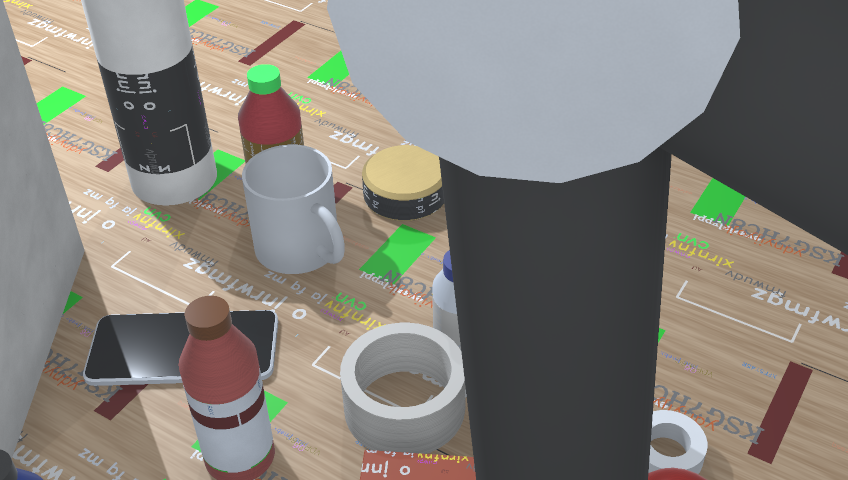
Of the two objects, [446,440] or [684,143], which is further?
[446,440]

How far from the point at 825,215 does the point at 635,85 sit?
89 millimetres

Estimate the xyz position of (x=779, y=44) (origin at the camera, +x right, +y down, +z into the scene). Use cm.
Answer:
(10.0, -5.5, 28.7)

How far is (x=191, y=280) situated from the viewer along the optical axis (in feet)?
3.107

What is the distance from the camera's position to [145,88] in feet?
3.060

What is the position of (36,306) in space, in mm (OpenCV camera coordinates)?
(-325, 56, 858)

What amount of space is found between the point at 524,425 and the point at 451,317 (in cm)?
42.5

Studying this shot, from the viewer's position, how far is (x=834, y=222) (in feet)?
1.058

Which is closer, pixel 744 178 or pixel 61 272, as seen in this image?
pixel 744 178

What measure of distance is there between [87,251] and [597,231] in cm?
74.1

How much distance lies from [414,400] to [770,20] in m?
0.596

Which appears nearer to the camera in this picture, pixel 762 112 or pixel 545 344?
pixel 762 112

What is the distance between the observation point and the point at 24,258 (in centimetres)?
83.4

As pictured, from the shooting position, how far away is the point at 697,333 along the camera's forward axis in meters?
0.889

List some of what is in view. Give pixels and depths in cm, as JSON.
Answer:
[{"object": "bottle", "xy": [225, 393], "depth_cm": 71.1}, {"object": "mug", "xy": [296, 220], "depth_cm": 90.8}]

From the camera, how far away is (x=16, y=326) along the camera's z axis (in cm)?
81.6

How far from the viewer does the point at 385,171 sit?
100.6cm

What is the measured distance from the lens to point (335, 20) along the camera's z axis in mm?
279
